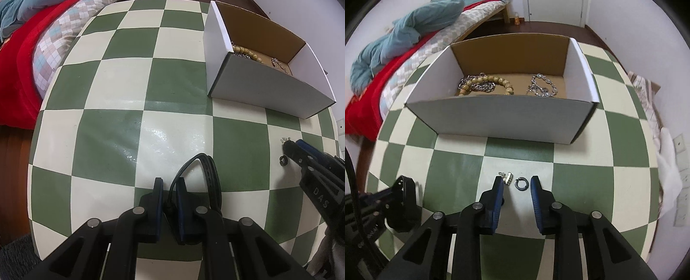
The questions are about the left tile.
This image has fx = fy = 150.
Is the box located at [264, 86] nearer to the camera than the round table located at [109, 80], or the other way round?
The box.
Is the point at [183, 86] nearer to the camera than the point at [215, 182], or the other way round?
The point at [215, 182].
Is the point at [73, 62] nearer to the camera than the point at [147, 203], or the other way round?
The point at [147, 203].
